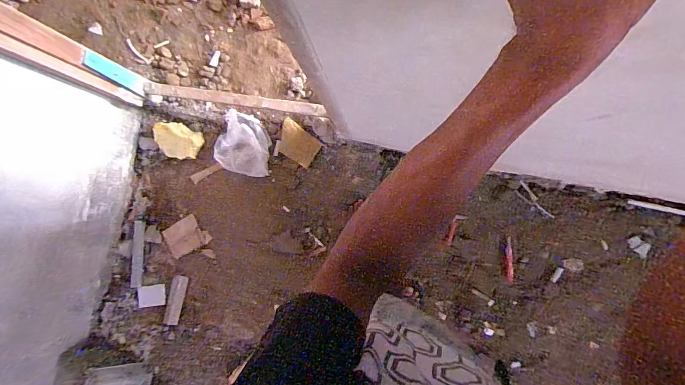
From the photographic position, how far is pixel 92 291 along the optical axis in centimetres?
135.8

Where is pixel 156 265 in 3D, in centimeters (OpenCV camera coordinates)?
(-69.0, 27.2, 137.0)

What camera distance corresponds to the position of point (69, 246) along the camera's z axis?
48.01 inches

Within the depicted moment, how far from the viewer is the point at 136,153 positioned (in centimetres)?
140.2

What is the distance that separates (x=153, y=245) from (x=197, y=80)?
2.152 ft

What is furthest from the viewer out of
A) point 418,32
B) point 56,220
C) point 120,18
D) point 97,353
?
point 120,18

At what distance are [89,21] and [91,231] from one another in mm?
784

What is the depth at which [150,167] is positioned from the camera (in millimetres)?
1458

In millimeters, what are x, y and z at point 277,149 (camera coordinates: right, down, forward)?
(-251, -167, 1425)

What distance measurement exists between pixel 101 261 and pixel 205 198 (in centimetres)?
43.3

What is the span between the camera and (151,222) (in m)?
1.399

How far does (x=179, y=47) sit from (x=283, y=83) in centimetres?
43.7

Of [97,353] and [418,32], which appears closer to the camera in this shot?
[418,32]

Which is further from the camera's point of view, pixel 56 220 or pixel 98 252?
pixel 98 252

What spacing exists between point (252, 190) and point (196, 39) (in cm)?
63.6

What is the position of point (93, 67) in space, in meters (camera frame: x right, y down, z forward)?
(-0.746, -0.374, 1.104)

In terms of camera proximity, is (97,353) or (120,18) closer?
(97,353)

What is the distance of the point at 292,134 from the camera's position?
1.384m

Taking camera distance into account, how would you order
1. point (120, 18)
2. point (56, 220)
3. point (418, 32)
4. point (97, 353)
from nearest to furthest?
point (418, 32), point (56, 220), point (97, 353), point (120, 18)

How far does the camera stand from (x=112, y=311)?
1.345 metres

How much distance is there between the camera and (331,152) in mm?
1389

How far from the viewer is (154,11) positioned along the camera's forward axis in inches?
56.99

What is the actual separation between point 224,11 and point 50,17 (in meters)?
0.584
